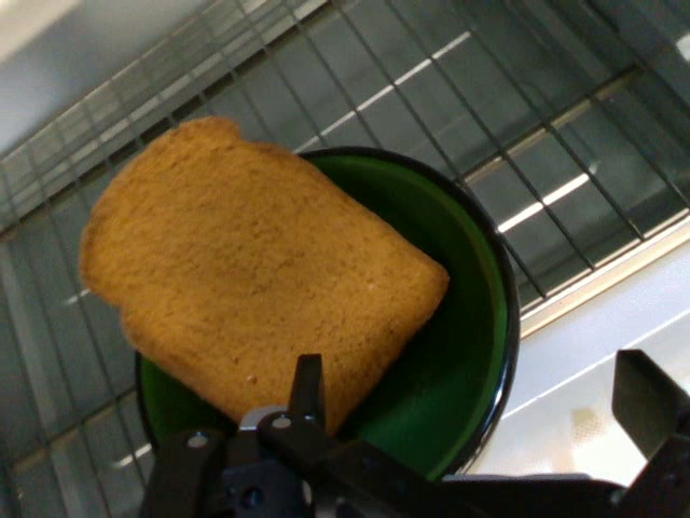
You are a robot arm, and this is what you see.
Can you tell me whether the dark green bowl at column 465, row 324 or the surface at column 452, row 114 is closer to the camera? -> Pretty sure it's the dark green bowl at column 465, row 324.
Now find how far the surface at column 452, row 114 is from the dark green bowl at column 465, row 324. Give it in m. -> 0.147m
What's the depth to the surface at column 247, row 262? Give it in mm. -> About 265mm from the camera.
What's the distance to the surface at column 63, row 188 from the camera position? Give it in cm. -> Estimated at 42.3cm.
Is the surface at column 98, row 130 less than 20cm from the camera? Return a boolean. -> False
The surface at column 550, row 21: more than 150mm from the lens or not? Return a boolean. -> True
